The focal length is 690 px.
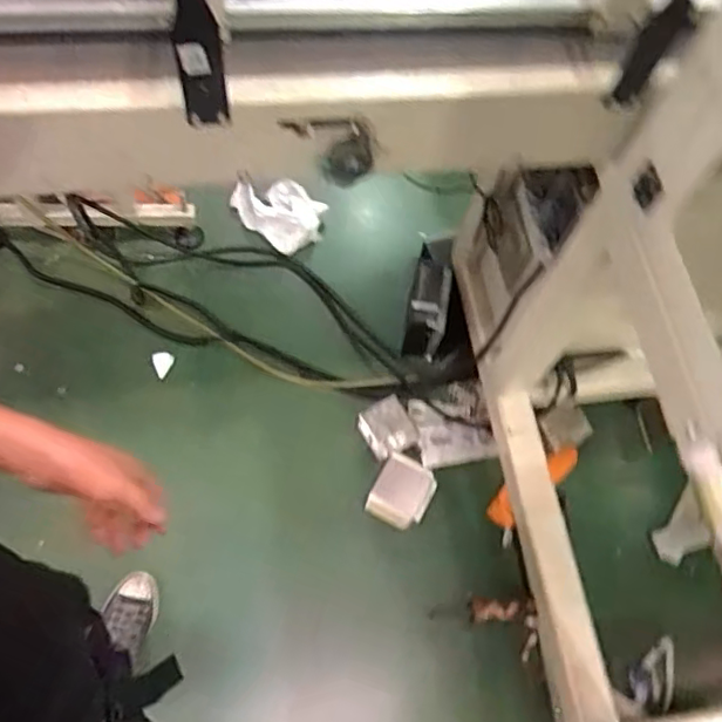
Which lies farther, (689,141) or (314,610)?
(314,610)

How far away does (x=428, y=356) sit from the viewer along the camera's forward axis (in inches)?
70.47

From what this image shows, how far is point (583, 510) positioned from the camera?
1.756m

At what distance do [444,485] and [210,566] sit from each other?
0.573m

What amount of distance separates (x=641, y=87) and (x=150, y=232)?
4.111 ft

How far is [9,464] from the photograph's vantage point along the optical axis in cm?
58.5

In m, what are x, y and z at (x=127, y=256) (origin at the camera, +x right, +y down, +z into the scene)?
(-0.593, -0.266, 1.758)

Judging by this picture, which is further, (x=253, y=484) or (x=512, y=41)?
(x=253, y=484)

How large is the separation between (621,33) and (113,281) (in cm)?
138.8

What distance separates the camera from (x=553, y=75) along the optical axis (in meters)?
0.828

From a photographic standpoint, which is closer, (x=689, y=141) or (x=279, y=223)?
(x=689, y=141)

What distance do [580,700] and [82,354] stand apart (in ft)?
4.342

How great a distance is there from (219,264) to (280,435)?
487mm

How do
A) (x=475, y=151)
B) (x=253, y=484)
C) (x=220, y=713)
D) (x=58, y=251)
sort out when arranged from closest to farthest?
(x=475, y=151)
(x=220, y=713)
(x=253, y=484)
(x=58, y=251)

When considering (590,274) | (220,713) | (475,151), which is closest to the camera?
(475,151)

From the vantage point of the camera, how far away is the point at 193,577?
4.958 ft

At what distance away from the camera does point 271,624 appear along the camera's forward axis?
150.9 centimetres

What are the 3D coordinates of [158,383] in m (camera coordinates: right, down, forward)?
(-0.488, 0.055, 1.674)

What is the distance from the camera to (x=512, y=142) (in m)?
0.927

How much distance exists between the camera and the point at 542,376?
5.232 feet

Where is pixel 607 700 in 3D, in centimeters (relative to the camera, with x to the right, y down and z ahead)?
(47.2, 64.9, 132.6)

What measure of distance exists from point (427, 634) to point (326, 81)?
3.955 feet

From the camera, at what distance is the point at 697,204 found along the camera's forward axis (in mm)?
1222
